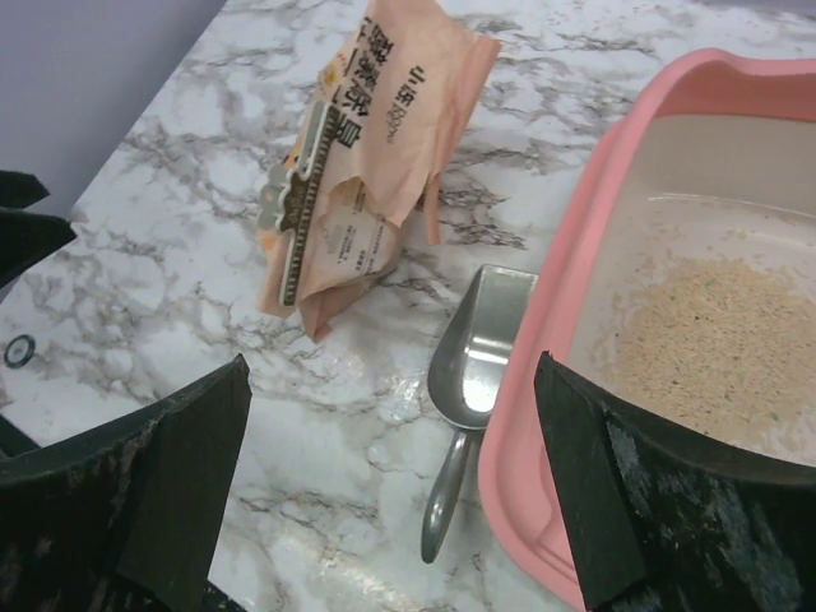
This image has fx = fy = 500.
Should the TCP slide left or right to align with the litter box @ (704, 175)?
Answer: Right
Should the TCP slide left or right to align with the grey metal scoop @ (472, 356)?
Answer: Right
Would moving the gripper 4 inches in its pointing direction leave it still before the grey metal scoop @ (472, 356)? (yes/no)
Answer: Yes
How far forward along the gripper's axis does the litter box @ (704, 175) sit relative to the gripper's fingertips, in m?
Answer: ~0.256 metres
